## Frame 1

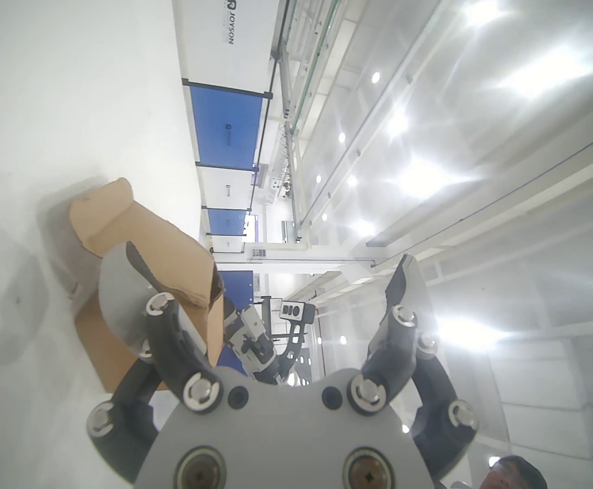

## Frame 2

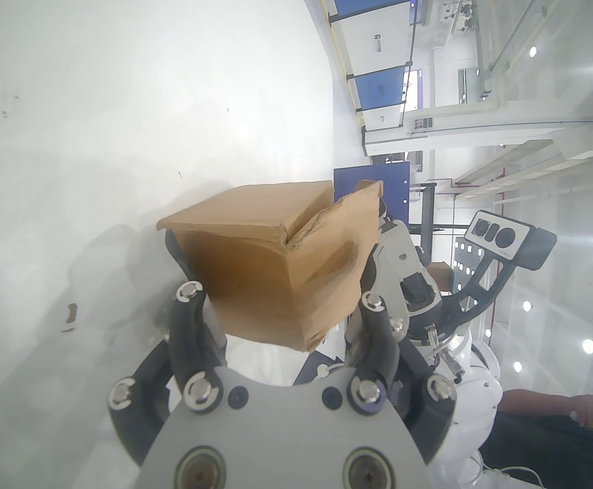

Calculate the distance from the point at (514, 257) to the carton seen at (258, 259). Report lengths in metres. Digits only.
0.21
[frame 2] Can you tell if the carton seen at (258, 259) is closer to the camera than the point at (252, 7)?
yes
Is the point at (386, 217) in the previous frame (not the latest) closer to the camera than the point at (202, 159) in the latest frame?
no
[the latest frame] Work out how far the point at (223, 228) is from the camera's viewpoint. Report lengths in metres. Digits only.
0.10
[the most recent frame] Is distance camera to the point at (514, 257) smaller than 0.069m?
no
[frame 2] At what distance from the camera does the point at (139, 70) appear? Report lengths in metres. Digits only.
0.11
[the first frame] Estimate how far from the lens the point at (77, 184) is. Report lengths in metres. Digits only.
0.13
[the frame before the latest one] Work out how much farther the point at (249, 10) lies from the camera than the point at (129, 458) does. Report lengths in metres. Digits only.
1.93
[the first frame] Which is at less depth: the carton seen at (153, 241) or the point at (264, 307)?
carton seen at (153, 241)
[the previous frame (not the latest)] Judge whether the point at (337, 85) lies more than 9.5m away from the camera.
no
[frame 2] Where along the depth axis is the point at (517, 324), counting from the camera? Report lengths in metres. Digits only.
4.68
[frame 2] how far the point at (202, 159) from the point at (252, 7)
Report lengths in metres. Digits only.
0.19
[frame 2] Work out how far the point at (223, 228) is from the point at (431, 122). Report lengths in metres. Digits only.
6.08
